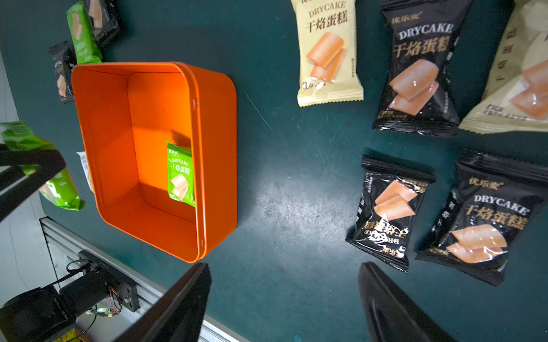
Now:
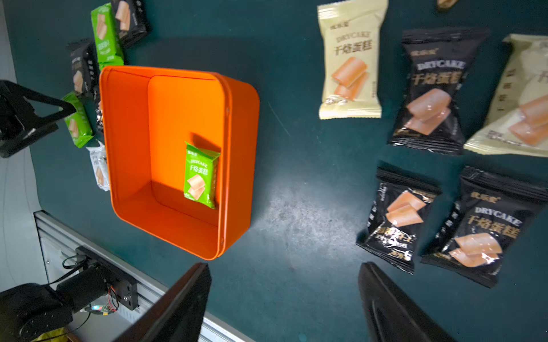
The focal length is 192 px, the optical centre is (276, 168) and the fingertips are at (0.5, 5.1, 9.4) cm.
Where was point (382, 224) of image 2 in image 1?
[370, 218]
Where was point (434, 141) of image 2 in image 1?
[424, 122]
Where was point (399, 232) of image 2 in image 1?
[390, 227]
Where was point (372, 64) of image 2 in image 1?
[349, 39]
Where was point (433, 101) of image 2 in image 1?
[419, 74]
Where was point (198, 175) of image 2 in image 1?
[180, 175]
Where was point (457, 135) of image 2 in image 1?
[449, 113]
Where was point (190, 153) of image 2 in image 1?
[171, 152]
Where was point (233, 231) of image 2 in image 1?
[216, 231]
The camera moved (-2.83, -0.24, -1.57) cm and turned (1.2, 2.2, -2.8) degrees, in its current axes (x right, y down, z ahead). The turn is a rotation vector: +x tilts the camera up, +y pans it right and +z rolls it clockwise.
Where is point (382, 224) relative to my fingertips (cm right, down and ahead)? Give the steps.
Same point in image 1: (370, 218)
Lens distortion: small
Corrected for the turn = (370, 218) rotated by (-1.2, -2.2, 2.8) degrees = (359, 226)
Parallax in x = 359 - 382 = -23 px
Pixels from centre = 359 - 276 = 83 px
Depth = (focal length · move right - pixels from centre · move ahead) / parallax = (192 · (-2.83) - 83 · (-1.57)) / (-23) = (-543.36 - (-130.31)) / (-23) = -413.05 / (-23) = 18.0 cm
Right of the camera ≈ 9.9 cm
Down from the camera ≈ 4.9 cm
From the fingertips = (right, down, depth) - fingertips = (9.9, 4.9, 18.0) - (0.5, 5.1, 9.4) = (9.4, -0.2, 8.6) cm
Between the fingers? no
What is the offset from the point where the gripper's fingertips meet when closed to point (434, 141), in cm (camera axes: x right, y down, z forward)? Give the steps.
Same point in image 1: (424, 122)
Lens distortion: small
Corrected for the turn = (424, 122) rotated by (-1.2, -2.2, 2.8) degrees = (414, 134)
Parallax in x = 414 - 434 = -20 px
Pixels from centre = 414 - 276 = 138 px
Depth = (focal length · move right - pixels from centre · move ahead) / parallax = (192 · (-2.83) - 138 · (-1.57)) / (-20) = (-543.36 - (-216.66)) / (-20) = -326.7 / (-20) = 16.3 cm
Right of the camera ≈ 13.4 cm
Down from the camera ≈ -2.1 cm
From the fingertips = (right, down, depth) - fingertips = (13.4, -2.1, 16.3) - (0.5, 5.1, 9.4) = (12.9, -7.2, 6.9) cm
Between the fingers? no
